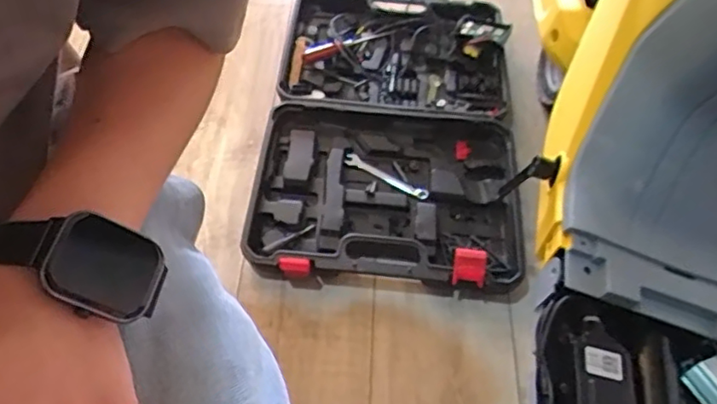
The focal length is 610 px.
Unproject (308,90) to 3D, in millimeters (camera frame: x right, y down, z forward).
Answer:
(-89, -196, 1065)

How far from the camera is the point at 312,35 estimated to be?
115.4cm

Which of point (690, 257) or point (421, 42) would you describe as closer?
point (690, 257)

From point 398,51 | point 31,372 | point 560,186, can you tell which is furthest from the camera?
point 398,51

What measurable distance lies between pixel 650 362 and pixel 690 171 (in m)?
0.183

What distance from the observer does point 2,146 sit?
1.043ft

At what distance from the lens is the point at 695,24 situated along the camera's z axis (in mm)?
508

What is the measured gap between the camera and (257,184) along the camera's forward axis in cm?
94.4

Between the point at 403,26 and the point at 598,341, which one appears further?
the point at 403,26

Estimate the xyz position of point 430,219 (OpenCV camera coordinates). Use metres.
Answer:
(0.108, 0.026, 0.915)

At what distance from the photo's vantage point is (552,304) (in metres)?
0.600

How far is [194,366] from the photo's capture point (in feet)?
0.999

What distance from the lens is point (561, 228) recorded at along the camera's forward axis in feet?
2.041

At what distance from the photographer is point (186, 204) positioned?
15.78 inches

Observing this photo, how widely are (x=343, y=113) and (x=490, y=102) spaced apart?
252 mm

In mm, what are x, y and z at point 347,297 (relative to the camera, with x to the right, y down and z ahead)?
(-16, 135, 864)

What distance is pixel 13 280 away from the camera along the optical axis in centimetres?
24.8

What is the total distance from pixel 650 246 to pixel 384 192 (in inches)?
16.83

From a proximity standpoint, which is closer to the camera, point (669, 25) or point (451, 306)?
point (669, 25)

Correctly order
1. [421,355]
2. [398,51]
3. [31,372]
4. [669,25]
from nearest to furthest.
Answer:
[31,372]
[669,25]
[421,355]
[398,51]

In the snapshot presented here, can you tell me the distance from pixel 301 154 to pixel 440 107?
0.830ft

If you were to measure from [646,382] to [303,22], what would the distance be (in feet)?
2.769

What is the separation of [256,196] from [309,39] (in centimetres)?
37.1
